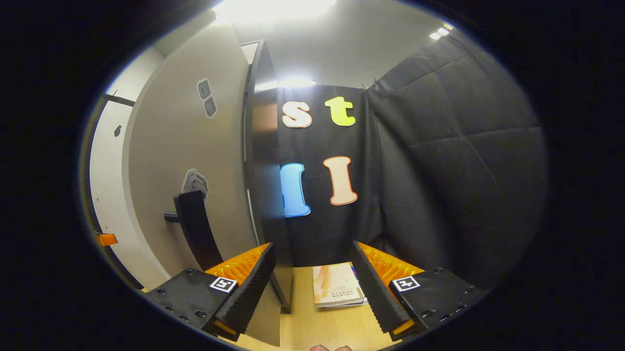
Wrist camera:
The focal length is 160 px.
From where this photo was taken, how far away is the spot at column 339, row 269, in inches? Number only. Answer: 23.1
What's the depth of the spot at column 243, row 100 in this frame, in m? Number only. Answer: 0.275
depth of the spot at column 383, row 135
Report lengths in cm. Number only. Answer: 87.2
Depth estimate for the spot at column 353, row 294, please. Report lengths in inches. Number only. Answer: 16.0
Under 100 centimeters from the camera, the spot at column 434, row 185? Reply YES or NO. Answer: YES.
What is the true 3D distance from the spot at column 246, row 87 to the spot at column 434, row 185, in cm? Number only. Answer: 77.5
